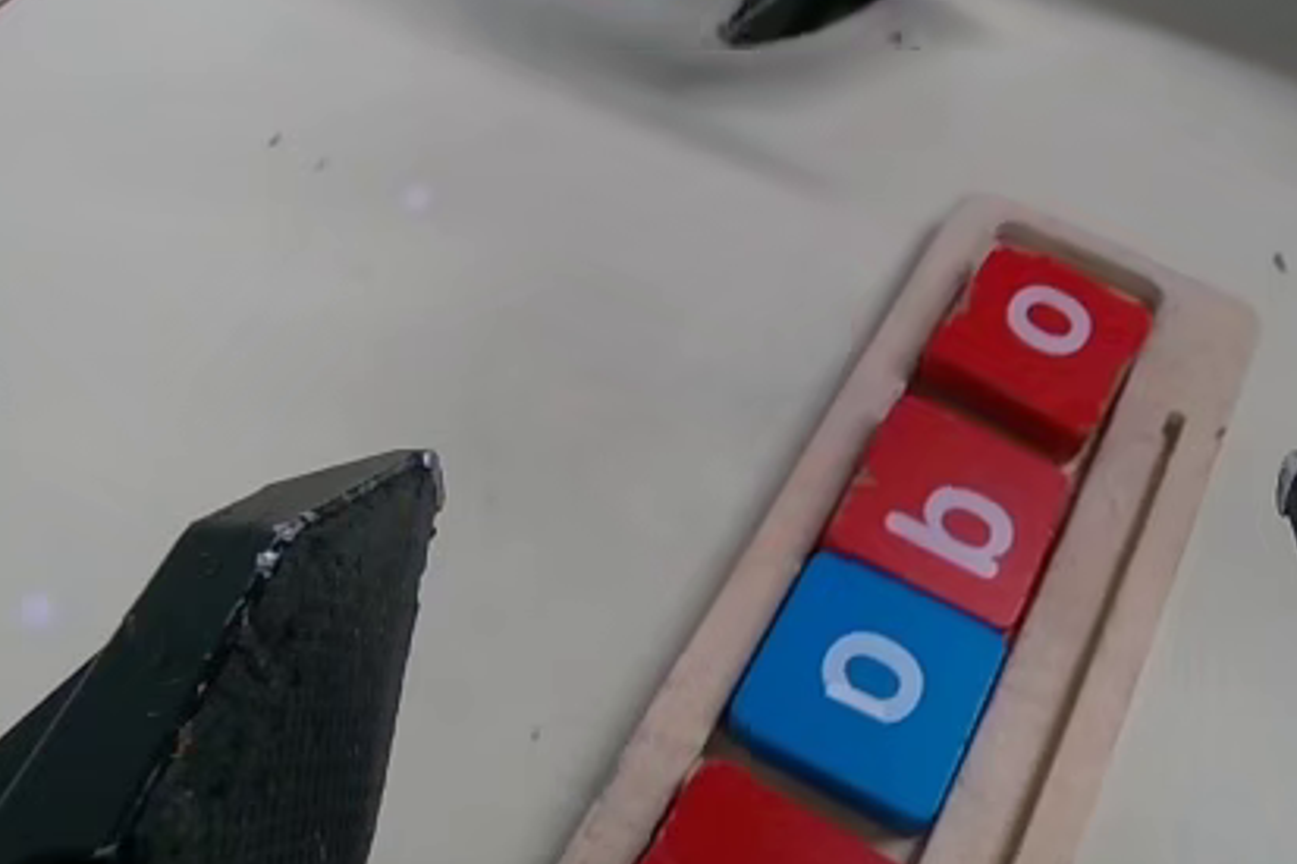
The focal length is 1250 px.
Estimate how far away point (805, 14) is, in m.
0.24
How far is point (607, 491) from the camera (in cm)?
19.8
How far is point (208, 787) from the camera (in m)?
0.06
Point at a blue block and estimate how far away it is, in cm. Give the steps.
Position in the image: (865, 686)
Edge pixels: (763, 638), (968, 740)
Apparent span = √((968 - 763)² + (740 - 638)²) = 229 px
Real span ≈ 3.2 cm
Distance = focal length × real span / apparent span = 1250 × 3.2 / 229 = 17.5 cm
